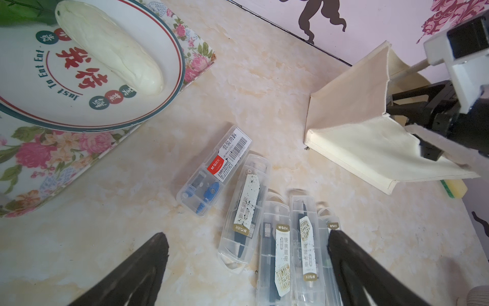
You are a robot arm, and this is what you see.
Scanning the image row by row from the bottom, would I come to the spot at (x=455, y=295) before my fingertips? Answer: Yes.
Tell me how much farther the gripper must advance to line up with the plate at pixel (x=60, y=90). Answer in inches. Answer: 5.1 inches ahead.
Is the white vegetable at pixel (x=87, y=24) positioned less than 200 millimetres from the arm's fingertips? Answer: No
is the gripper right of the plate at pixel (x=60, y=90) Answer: Yes
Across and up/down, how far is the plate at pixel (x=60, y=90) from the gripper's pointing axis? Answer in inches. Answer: Move the gripper 8.0 inches to the left and 2.2 inches up.
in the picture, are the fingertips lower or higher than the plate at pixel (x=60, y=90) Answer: In the picture, the fingertips appear lower than the plate at pixel (x=60, y=90).
